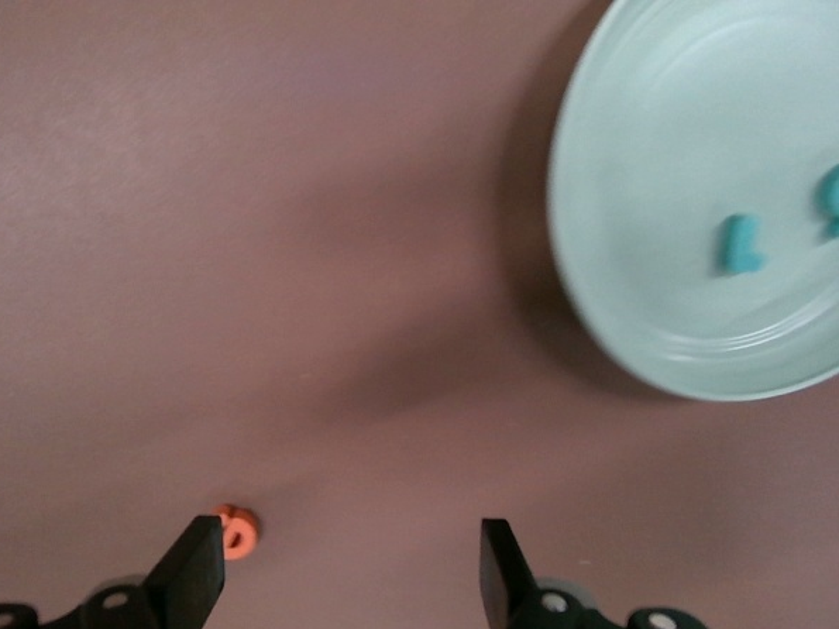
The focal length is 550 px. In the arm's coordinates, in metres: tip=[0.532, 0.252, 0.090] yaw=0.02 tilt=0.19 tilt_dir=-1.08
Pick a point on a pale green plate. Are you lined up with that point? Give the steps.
Pale green plate: pixel (700, 119)
Going straight down, the gripper lands at: (347, 410)
Gap right in the picture ≈ 0.151 m
Gap up in the picture ≈ 0.127 m
Picture right, in the arm's axes = (cos(yaw), sin(yaw)) = (cos(0.02), sin(0.02)) = (1.000, 0.020)
Picture up, in the arm's axes = (-sin(yaw), cos(yaw)) = (-0.020, 1.000)
Move = gap right × picture right + gap up × picture up = 0.151 × (1.000, 0.020) + 0.127 × (-0.020, 1.000) = (0.148, 0.130) m
New position = tip + move = (0.532, 0.252) + (0.148, 0.130) = (0.680, 0.382) m
Length of the move = √(0.148² + 0.130²) = 0.197 m
Lined up (within 0.02 m)? 0.197 ≥ 0.02, so no
